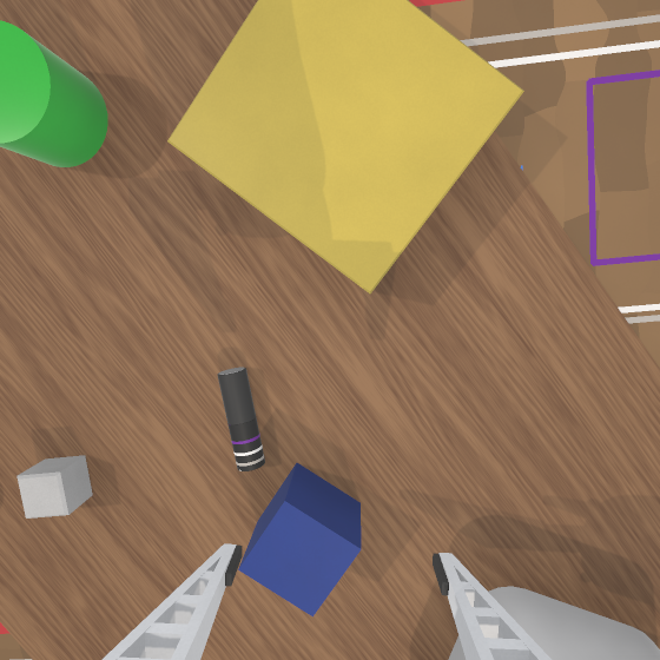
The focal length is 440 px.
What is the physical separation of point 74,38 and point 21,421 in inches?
7.67

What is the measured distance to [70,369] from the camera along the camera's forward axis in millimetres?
232

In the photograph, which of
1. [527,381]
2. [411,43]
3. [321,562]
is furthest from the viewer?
[527,381]

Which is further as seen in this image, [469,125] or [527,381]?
[527,381]

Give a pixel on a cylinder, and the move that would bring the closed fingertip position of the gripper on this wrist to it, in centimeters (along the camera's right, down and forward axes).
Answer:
(46, 104), offset (-11.5, -16.4, 2.8)

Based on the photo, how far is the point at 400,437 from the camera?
226mm

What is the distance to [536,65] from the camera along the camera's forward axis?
0.663 ft

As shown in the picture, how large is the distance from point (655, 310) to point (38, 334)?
309mm

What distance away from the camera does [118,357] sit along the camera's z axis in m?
0.229

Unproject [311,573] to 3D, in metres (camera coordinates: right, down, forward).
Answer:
(-0.008, 0.107, 0.195)

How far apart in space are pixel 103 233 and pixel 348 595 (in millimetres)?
229

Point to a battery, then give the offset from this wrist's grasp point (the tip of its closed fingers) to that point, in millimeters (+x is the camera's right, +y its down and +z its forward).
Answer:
(242, 418), offset (-45, -31, 68)

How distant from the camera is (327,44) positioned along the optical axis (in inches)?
6.56

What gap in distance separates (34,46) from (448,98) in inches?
6.37

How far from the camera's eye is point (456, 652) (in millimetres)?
234

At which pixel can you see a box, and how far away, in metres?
(344, 123), 0.170 metres

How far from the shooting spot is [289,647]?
0.802ft

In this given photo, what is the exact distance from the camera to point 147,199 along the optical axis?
21.8 centimetres

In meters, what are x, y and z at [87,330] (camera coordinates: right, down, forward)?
(-0.125, 0.000, 0.228)

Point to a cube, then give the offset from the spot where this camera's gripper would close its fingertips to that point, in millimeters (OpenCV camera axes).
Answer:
(304, 540), offset (-13, 17, 46)

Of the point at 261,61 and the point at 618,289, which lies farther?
the point at 618,289
